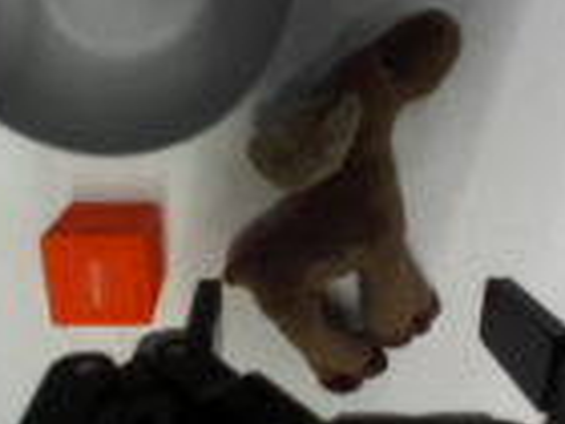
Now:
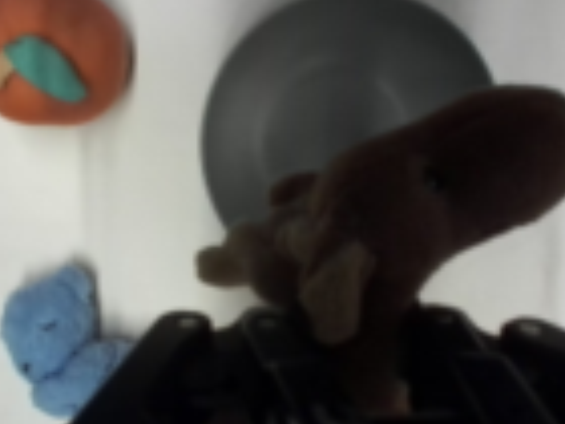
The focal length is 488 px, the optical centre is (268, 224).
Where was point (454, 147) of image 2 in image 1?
moved
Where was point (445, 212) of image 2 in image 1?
moved
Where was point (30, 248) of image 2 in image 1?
out of view
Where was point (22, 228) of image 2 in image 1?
out of view
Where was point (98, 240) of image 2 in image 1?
out of view
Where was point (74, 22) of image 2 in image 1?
out of view
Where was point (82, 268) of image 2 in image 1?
out of view
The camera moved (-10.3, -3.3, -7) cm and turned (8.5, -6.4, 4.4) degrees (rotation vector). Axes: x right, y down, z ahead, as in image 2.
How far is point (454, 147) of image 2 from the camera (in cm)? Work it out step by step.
Same point in image 1: it moved, so can't triangulate
Depth by eye ~ 12.0 cm
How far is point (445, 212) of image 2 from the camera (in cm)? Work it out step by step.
Same point in image 1: it moved, so can't triangulate
Depth by eye ~ 12.0 cm
